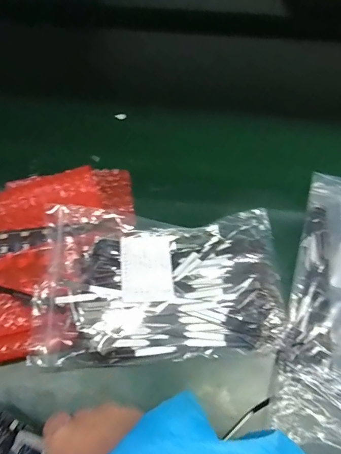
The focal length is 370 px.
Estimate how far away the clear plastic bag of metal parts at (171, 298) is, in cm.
35.1
